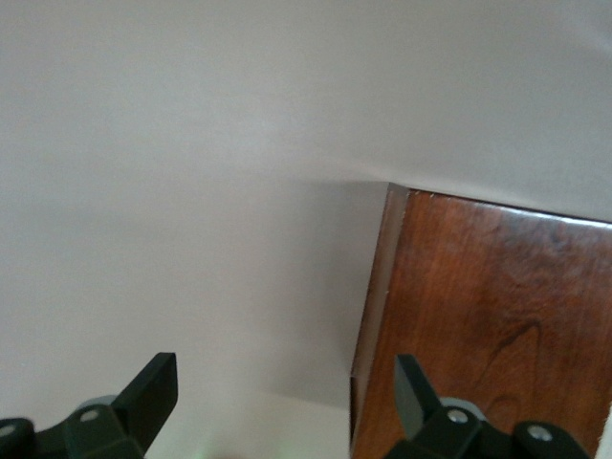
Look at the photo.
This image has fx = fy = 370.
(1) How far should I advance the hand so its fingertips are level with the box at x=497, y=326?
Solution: 22.5 centimetres
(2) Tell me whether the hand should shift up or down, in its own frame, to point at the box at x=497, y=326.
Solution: Down
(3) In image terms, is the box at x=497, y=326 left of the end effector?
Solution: No
